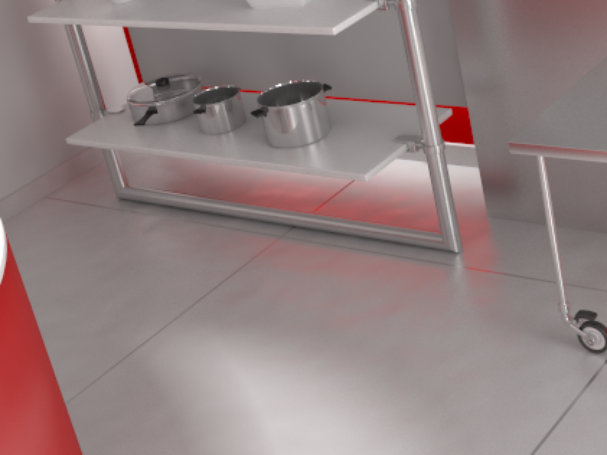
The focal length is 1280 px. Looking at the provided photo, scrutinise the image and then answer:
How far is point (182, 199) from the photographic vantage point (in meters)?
5.18

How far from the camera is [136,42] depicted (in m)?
5.42

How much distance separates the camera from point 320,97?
445cm

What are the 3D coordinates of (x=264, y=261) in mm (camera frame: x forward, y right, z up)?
(4660, -140, -121)

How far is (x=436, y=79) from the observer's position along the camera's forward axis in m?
4.51

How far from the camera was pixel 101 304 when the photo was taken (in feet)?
15.2

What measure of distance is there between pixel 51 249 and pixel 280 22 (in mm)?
1608

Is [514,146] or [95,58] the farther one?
[95,58]

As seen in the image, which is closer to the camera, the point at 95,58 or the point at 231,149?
the point at 231,149

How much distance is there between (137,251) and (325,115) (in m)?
0.99

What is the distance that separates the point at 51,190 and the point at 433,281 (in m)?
2.13

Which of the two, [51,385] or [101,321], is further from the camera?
[101,321]

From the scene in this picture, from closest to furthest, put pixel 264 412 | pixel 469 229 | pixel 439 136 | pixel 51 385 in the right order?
pixel 51 385 → pixel 264 412 → pixel 439 136 → pixel 469 229

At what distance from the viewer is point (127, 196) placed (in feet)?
17.7

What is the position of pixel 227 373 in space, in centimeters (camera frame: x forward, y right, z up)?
(404, -24, -45)

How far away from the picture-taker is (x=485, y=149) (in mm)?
4434

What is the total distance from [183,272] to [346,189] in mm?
761

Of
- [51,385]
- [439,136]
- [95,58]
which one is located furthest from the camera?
[95,58]

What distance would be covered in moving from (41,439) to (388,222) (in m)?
1.99

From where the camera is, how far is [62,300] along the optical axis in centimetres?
474

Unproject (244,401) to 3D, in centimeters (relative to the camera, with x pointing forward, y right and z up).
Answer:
(388, -18, -52)

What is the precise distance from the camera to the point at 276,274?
4.56 meters

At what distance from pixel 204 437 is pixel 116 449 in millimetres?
265
